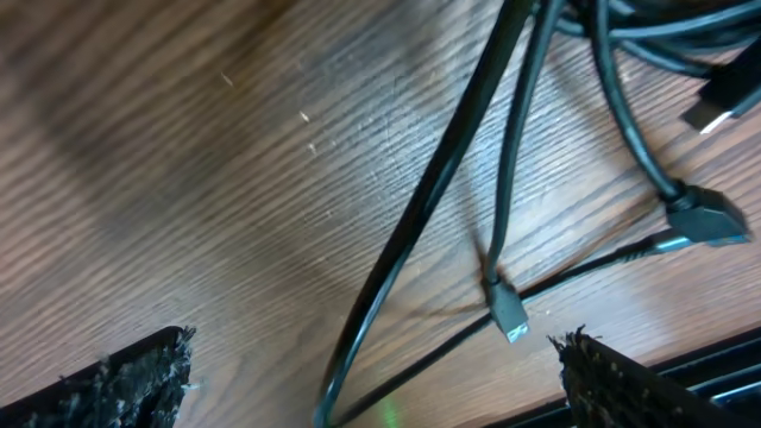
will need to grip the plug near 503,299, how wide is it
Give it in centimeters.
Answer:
1.4 centimeters
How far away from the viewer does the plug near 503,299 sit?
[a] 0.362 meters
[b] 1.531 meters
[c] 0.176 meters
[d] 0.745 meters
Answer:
c
